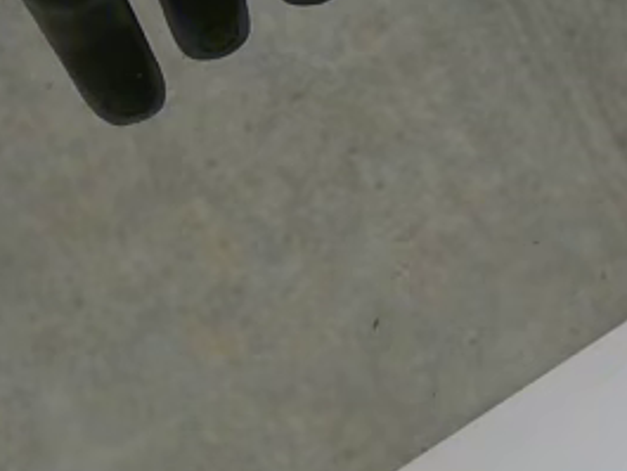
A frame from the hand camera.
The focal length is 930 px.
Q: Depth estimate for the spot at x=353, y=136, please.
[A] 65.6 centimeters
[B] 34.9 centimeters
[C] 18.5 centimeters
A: [A]
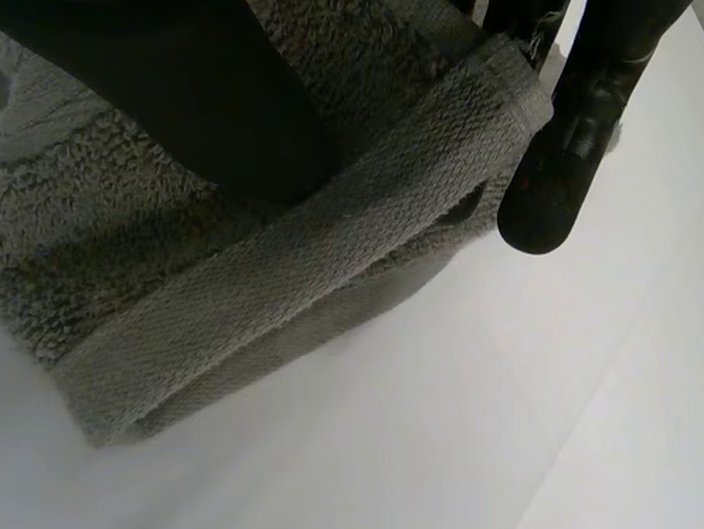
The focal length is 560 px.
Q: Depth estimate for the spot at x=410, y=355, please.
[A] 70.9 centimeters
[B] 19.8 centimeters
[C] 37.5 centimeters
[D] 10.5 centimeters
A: [B]
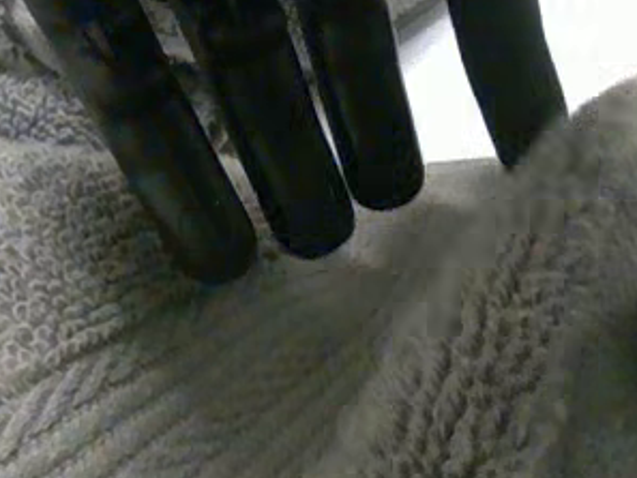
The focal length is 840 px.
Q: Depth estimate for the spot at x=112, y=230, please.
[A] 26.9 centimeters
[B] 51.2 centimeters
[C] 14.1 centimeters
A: [C]
